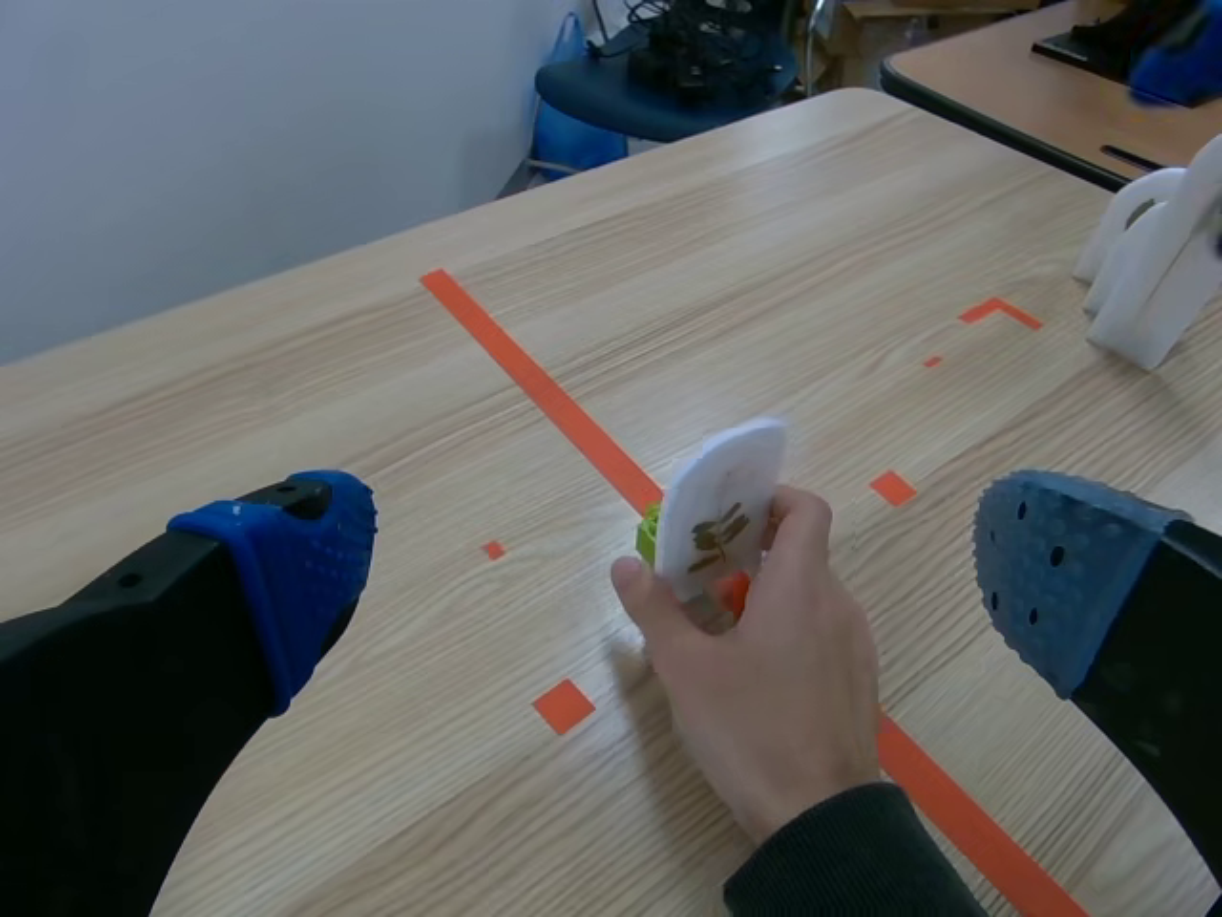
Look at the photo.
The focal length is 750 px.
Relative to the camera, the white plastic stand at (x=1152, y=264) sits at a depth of 438 millimetres.
